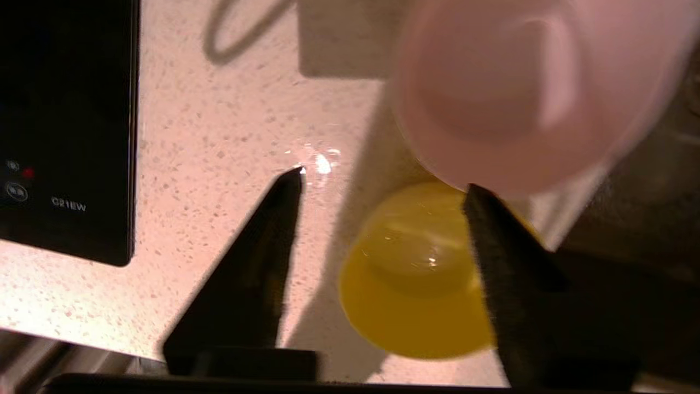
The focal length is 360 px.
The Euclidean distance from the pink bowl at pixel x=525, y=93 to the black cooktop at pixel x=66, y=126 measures 28.7 cm.
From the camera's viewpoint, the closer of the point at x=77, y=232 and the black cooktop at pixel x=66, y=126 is the black cooktop at pixel x=66, y=126.
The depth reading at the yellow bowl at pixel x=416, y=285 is 27.5 cm.
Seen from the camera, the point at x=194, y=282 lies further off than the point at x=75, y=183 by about 4.3 cm.
